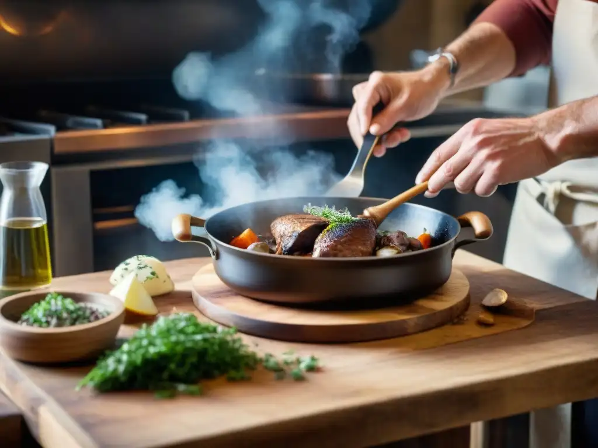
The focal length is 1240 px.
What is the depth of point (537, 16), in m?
2.012
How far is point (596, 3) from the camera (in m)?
1.877
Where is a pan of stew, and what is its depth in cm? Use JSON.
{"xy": [330, 249], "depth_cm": 146.7}
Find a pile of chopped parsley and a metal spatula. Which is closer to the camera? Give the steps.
Pile of chopped parsley: at (184, 359), depth ≈ 129.4 cm
Metal spatula: at (358, 167), depth ≈ 173.2 cm
Depths: 129.4 < 173.2
Closer: pile of chopped parsley
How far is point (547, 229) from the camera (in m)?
1.910
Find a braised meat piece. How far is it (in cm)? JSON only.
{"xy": [347, 240], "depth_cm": 146.8}
